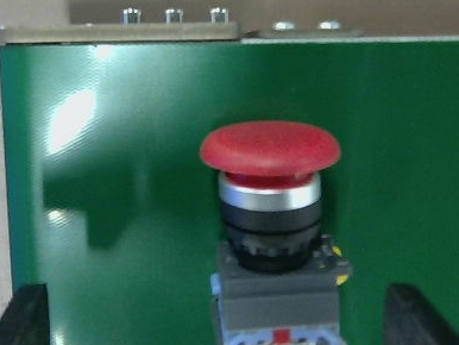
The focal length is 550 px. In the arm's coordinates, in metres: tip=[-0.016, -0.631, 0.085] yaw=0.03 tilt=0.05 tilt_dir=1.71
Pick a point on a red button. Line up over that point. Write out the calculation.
Red button: pixel (253, 148)
Going straight down, the gripper lands at: (220, 288)
Offset right in the picture ≈ 0.011 m
Offset up in the picture ≈ 0.041 m
Picture right, in the arm's axes = (cos(yaw), sin(yaw)) = (cos(0.03), sin(0.03)) = (1.000, 0.030)
Picture up, in the arm's axes = (-sin(yaw), cos(yaw)) = (-0.030, 1.000)
Move = offset right × picture right + offset up × picture up = 0.011 × (1.000, 0.030) + 0.041 × (-0.030, 1.000) = (0.010, 0.041) m
New position = tip + move = (-0.016, -0.631) + (0.010, 0.041) = (-0.006, -0.590) m
Distance to move = √(0.010² + 0.041²) = 0.042 m
Lined up already (within 0.02 m)? 0.042 ≥ 0.02, so no
